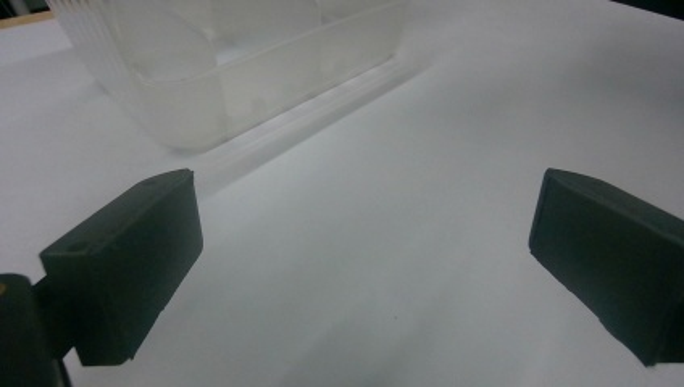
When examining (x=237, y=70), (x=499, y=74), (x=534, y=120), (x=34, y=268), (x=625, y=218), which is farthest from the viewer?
(x=499, y=74)

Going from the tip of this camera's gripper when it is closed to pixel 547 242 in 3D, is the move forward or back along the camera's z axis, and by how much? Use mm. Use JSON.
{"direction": "back", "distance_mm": 23}

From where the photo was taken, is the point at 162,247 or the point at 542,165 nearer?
the point at 162,247

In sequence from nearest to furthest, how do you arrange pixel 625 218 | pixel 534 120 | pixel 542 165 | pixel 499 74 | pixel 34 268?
1. pixel 625 218
2. pixel 34 268
3. pixel 542 165
4. pixel 534 120
5. pixel 499 74

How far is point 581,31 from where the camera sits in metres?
0.40

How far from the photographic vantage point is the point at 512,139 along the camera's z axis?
0.25m

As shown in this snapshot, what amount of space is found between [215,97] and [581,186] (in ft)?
0.56

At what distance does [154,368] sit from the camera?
5.03 inches

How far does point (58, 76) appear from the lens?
0.825 feet

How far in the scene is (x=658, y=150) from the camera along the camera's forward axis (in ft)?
0.83

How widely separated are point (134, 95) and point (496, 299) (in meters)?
0.21

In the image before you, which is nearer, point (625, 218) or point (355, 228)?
point (625, 218)

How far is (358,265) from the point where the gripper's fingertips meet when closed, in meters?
0.07

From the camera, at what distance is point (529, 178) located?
0.22 m

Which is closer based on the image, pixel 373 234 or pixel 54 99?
pixel 373 234

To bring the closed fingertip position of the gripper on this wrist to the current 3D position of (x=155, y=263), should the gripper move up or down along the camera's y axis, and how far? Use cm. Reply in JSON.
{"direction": "down", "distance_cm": 1.8}

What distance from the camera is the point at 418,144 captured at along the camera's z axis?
0.23 metres

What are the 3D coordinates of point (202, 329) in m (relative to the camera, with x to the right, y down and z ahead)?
(-0.056, 0.054, 0.139)

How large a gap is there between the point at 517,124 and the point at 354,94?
0.407 feet

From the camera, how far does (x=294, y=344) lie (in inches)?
5.44

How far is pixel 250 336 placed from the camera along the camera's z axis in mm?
139

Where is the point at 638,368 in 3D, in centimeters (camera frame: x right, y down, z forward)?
(12.2, 7.2, 14.4)

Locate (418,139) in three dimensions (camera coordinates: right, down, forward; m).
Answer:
(0.052, -0.037, 0.237)

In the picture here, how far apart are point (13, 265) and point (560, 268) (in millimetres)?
206

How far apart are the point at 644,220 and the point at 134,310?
9.5 cm

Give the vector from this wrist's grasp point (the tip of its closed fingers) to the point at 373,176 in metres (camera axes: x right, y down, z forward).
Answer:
(0.014, -0.006, 0.101)

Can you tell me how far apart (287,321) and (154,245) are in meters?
0.09
